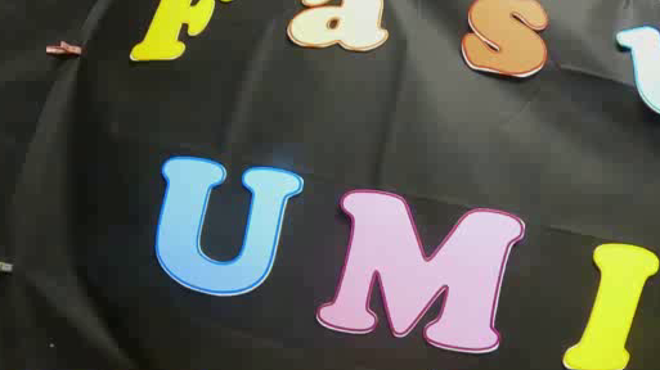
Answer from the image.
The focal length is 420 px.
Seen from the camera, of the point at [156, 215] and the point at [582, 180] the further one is the point at [156, 215].
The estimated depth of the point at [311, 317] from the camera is 31.1 inches.
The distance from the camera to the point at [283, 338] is 31.1 inches.
